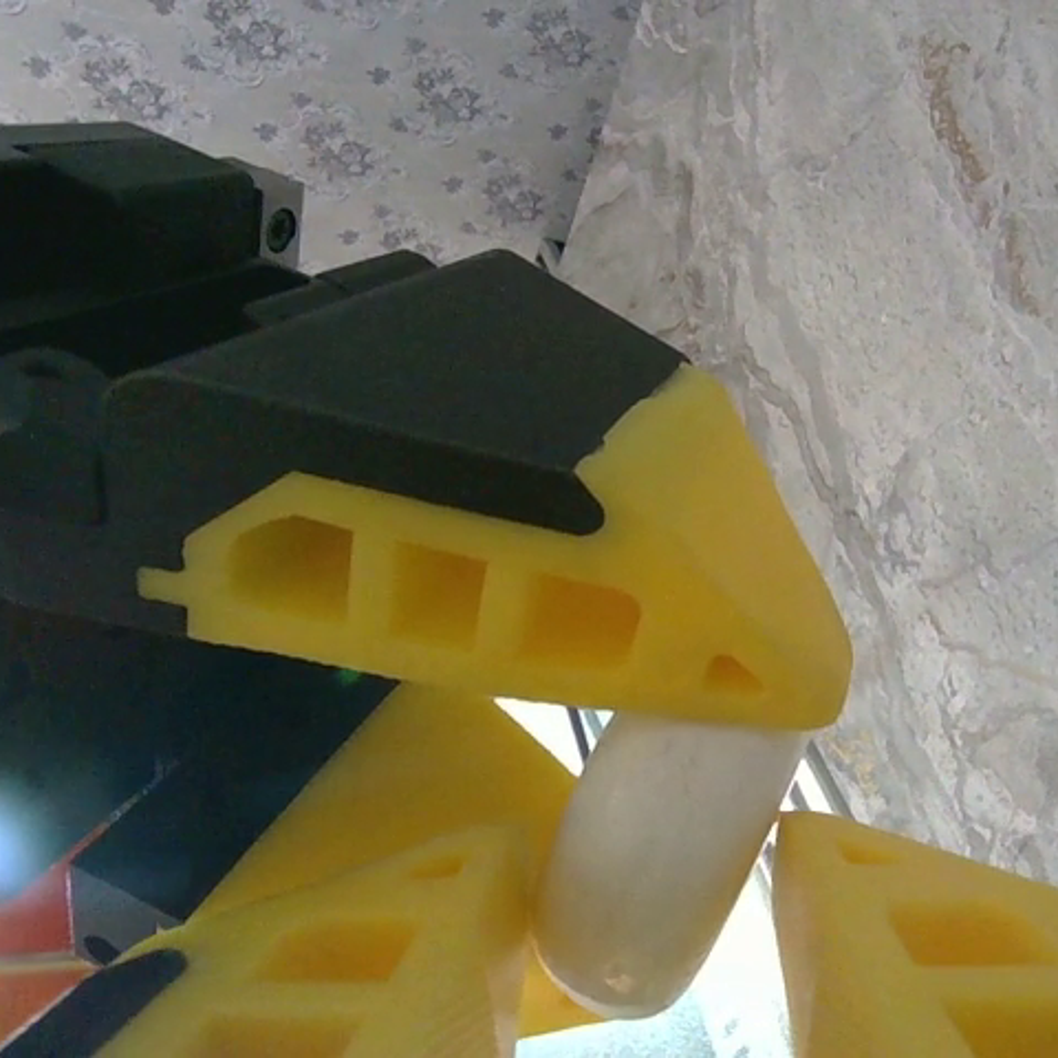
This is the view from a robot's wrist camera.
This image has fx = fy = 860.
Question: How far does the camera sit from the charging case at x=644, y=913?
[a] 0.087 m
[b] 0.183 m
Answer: a

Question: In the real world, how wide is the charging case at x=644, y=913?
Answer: 0.020 m

